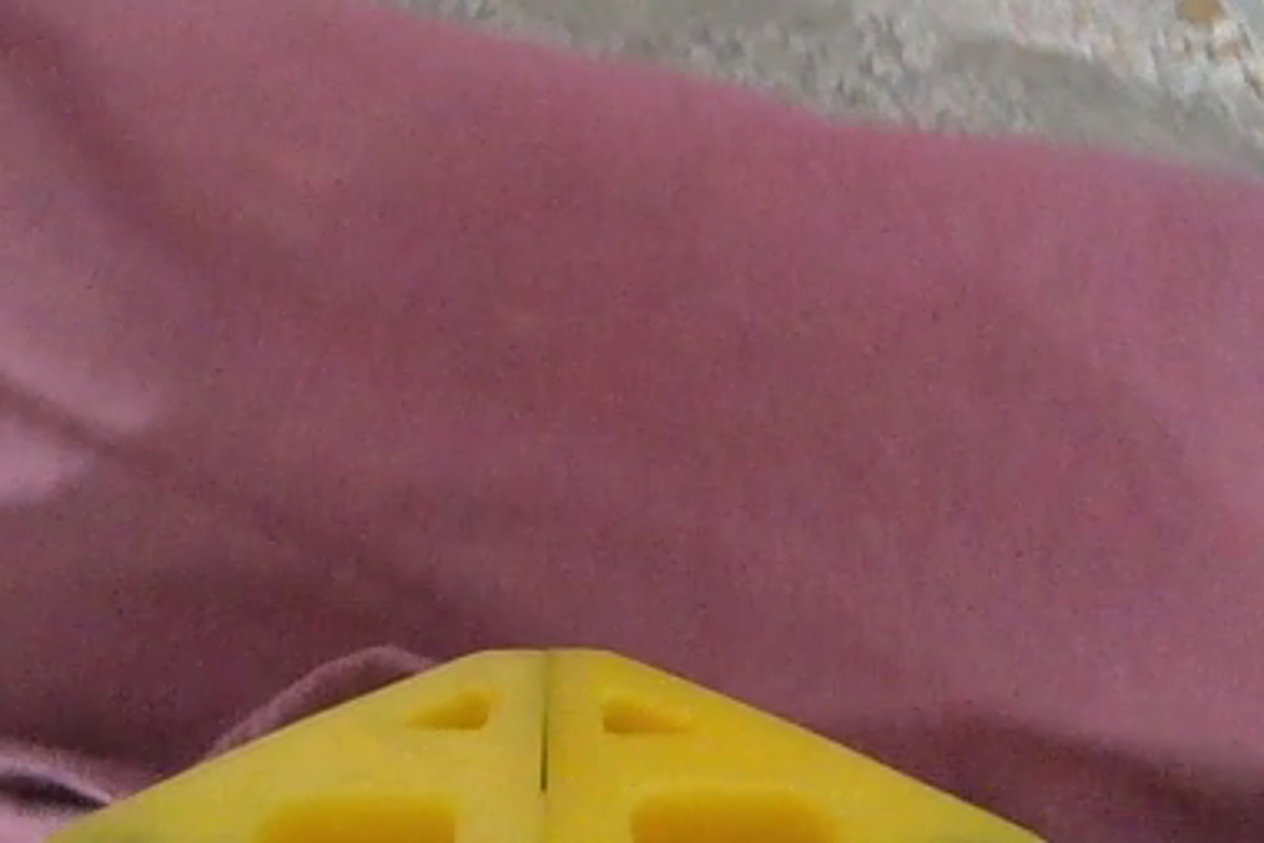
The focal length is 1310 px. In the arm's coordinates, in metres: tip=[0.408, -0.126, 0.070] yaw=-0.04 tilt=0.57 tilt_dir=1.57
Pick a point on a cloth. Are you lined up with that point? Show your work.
Cloth: pixel (77, 340)
Where the gripper would land: (550, 645)
Gap right in the picture ≈ -0.043 m
Gap up in the picture ≈ 0.028 m
Picture right, in the arm's axes = (cos(yaw), sin(yaw)) = (cos(-0.04), sin(-0.04)) = (0.999, -0.040)
Picture up, in the arm's axes = (-sin(yaw), cos(yaw)) = (0.040, 0.999)
Move = gap right × picture right + gap up × picture up = -0.043 × (0.999, -0.040) + 0.028 × (0.040, 0.999) = (-0.042, 0.030) m
Goal = tip + move = (0.408, -0.126) + (-0.042, 0.030) = (0.366, -0.096) m
Distance to move = √((-0.042)² + 0.030²) = 0.052 m
Lined up (within 0.02 m)? 0.052 ≥ 0.02, so no
